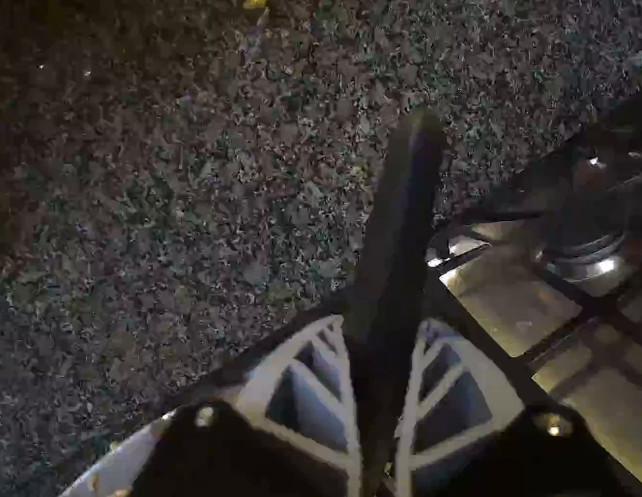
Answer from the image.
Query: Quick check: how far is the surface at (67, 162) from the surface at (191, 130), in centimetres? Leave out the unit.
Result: 13.3
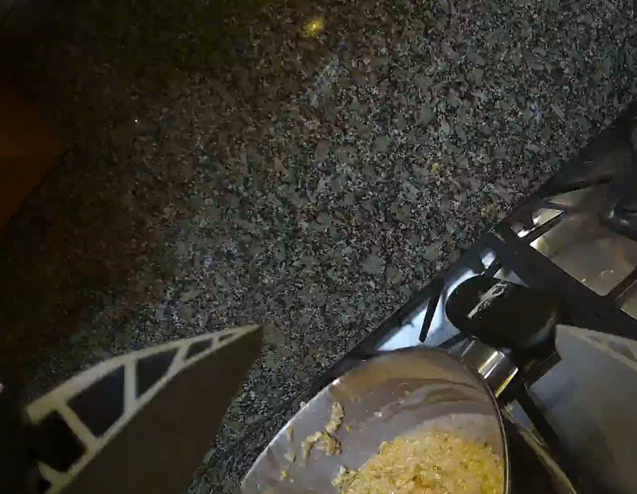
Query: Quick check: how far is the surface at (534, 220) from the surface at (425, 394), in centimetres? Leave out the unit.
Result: 28.9
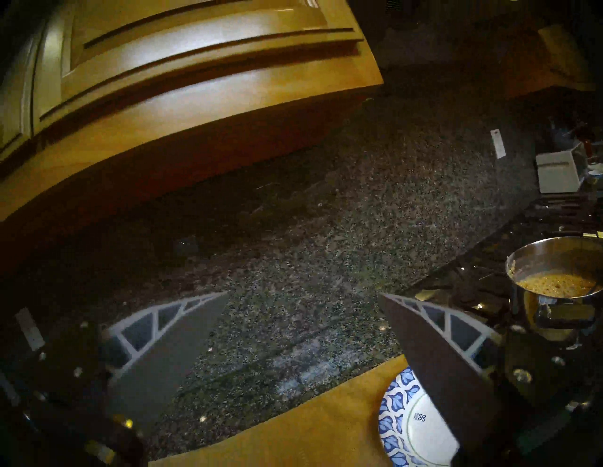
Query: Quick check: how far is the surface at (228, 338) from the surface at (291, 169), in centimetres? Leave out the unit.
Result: 43.2
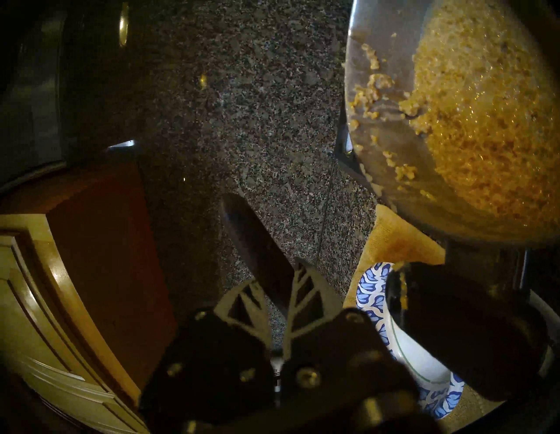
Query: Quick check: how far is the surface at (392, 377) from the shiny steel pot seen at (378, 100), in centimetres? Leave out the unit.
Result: 17.6
